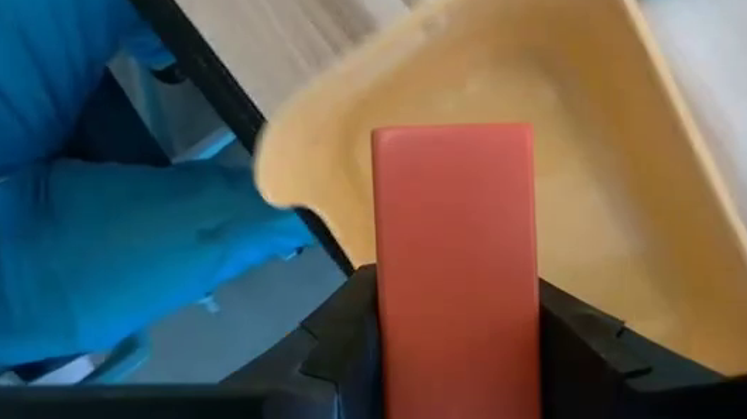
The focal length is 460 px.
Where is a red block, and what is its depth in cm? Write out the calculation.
Location: (456, 285)
Opposite edges: (377, 294), (538, 287)
Size in pixels = sqrt((538 - 377)**2 + (294 - 287)**2) = 161 px
True size ~ 2.9 cm
Distance = focal length * true size / size in pixels = 460 * 2.9 / 161 = 8.3 cm
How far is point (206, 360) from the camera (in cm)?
112.9
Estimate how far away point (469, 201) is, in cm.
8.4
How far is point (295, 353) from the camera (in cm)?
6.5
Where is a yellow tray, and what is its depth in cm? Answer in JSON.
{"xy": [624, 236], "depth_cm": 22.3}
